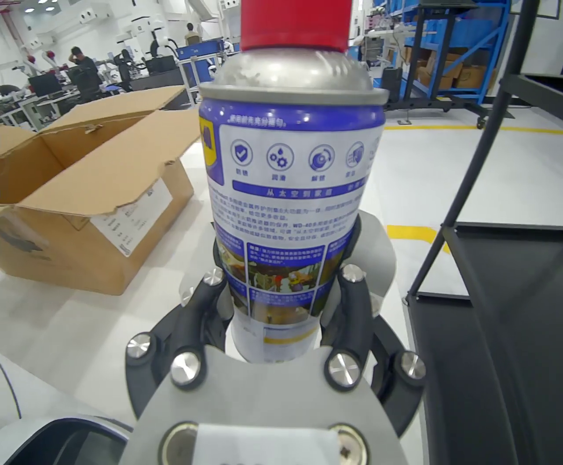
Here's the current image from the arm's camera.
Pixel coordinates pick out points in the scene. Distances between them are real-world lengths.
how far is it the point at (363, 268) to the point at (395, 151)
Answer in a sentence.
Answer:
The point at (395, 151) lies at a distance from the point at (363, 268) of about 2045 millimeters.
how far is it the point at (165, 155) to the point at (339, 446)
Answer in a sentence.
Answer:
The point at (339, 446) lies at a distance from the point at (165, 155) of about 234 millimeters.
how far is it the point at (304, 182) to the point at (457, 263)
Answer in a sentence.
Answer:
The point at (457, 263) lies at a distance from the point at (304, 182) of about 599 millimeters.
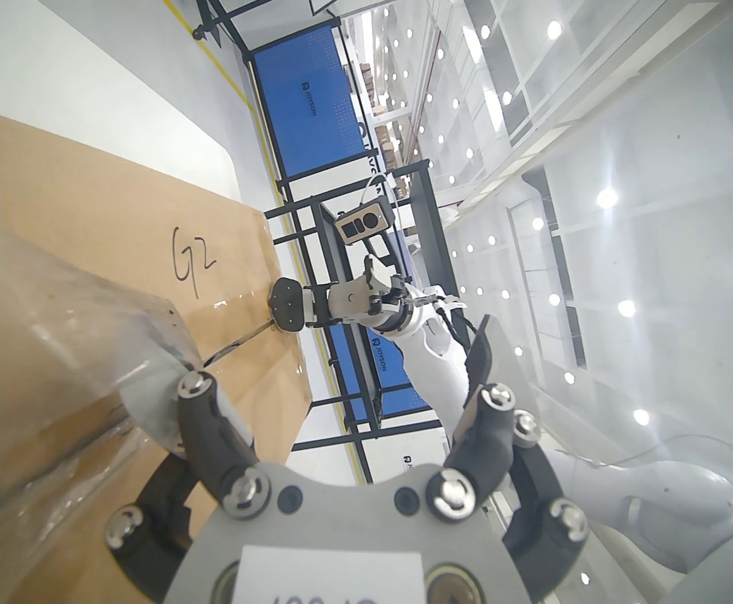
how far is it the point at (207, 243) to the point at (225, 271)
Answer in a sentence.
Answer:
The point at (225, 271) lies at a distance from the point at (207, 243) of about 25 millimeters.
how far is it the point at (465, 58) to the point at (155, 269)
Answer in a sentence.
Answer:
The point at (155, 269) lies at a distance from the point at (465, 58) of about 5702 millimeters.
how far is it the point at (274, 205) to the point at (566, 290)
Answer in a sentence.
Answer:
The point at (566, 290) lies at a distance from the point at (274, 205) of about 4704 millimeters.
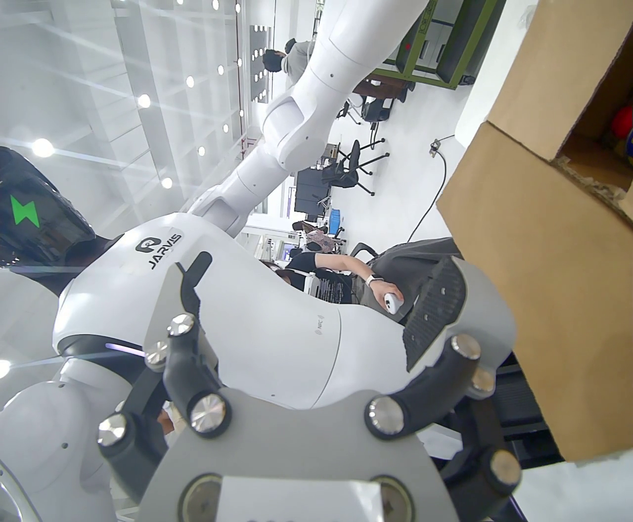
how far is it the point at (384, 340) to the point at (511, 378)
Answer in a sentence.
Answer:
The point at (511, 378) lies at a distance from the point at (384, 340) of about 466 millimeters.
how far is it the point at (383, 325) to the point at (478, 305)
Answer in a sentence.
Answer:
The point at (478, 305) lies at a distance from the point at (383, 325) of about 412 millimeters.
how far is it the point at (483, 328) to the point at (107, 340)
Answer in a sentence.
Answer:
The point at (107, 340) lies at a distance from the point at (483, 328) of about 387 millimeters.
